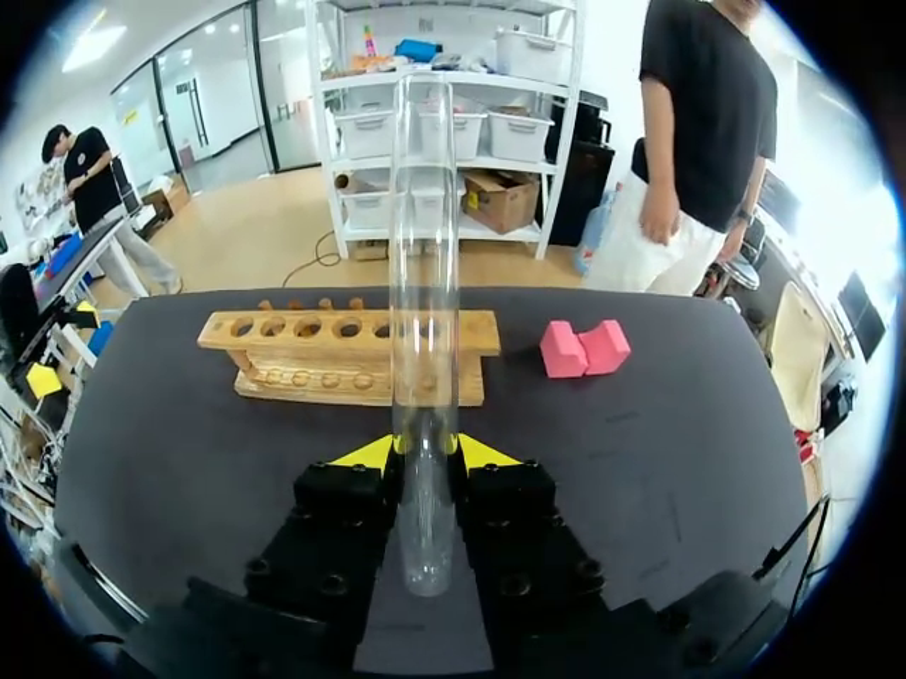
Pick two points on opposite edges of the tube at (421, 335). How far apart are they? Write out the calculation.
Actual size ≈ 2.0 cm
Edge pixels: (392, 335), (457, 335)
Size in pixels = 457 - 392 = 65 px
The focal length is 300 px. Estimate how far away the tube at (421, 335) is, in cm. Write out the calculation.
Distance from the camera = focal length * actual size / size in pixels = 300 * 2.0 / 65 = 9.2 cm
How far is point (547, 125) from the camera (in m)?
1.02
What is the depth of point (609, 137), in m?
1.27
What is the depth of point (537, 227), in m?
1.61
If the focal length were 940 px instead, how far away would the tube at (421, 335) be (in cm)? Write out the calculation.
Distance from the camera = focal length * actual size / size in pixels = 940 * 2.0 / 65 = 28.9 cm
